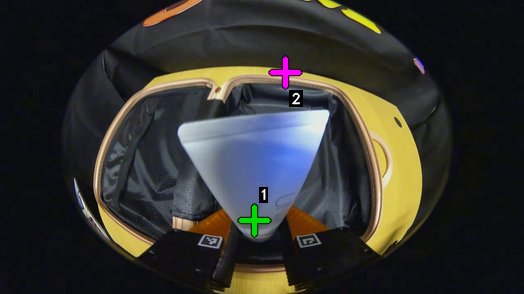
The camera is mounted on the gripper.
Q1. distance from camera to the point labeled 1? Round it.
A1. 3 inches

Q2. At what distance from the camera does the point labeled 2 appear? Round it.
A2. 11 inches

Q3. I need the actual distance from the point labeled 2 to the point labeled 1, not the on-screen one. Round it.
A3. 14 inches

